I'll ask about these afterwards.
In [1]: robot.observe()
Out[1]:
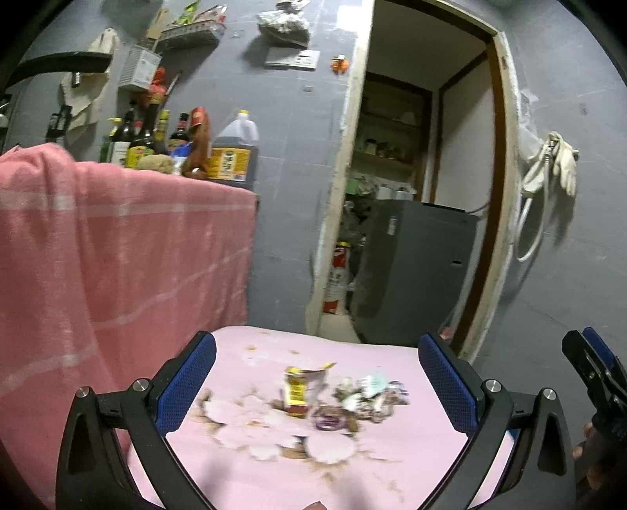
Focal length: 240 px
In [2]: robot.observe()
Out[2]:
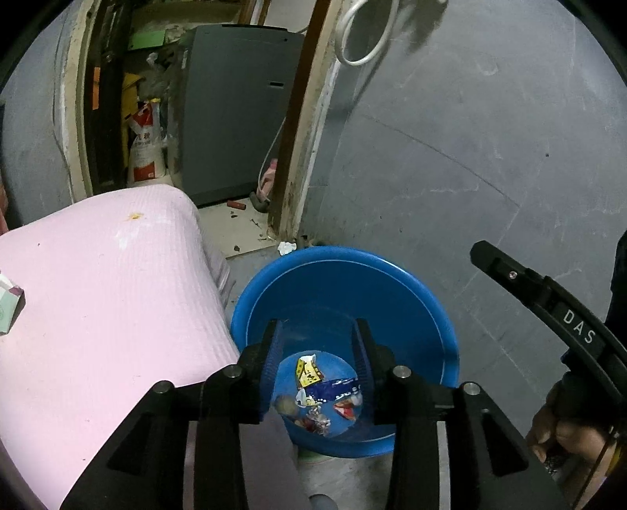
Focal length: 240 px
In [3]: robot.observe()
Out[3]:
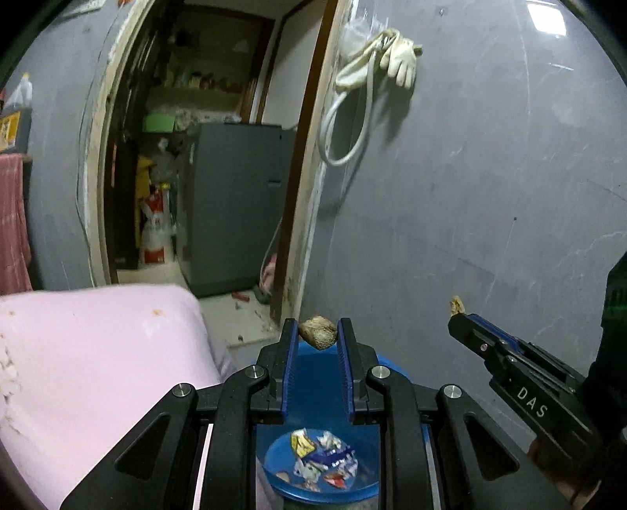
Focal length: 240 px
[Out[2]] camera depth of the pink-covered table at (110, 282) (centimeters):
11.7
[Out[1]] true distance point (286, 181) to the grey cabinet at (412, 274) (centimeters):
78.9
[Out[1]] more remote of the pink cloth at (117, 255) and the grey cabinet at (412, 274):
grey cabinet
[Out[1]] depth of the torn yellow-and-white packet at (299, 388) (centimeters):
24.8
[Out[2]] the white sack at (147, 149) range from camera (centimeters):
104.1
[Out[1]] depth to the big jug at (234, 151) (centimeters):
58.4
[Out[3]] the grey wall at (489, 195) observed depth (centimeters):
44.1
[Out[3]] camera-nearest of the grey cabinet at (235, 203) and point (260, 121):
grey cabinet at (235, 203)
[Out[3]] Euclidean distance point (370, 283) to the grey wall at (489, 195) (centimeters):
47.0
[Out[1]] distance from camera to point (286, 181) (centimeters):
69.0
